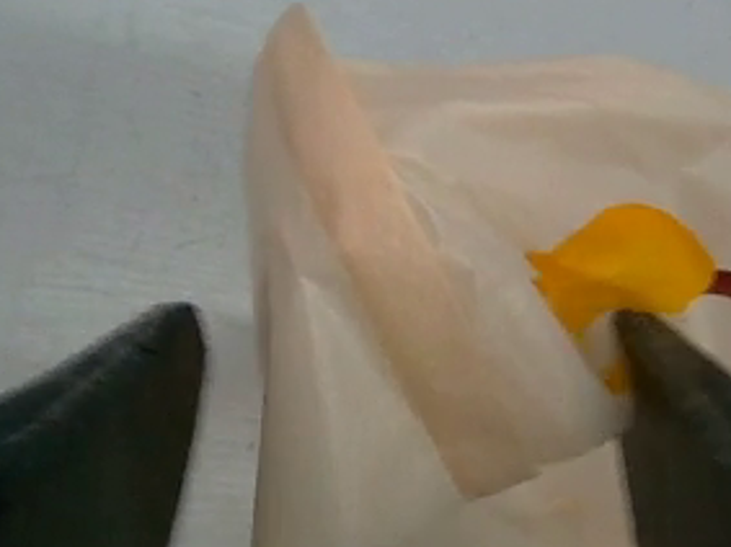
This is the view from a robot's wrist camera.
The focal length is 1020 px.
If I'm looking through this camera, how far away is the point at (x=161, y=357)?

13.4 centimetres.

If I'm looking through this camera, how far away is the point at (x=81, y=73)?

35.1 centimetres.

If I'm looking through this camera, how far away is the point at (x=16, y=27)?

34.7 centimetres.

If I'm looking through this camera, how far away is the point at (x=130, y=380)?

12.2 centimetres.

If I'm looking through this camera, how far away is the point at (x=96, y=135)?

35.0 centimetres.

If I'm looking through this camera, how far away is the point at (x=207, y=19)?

36.9 centimetres.

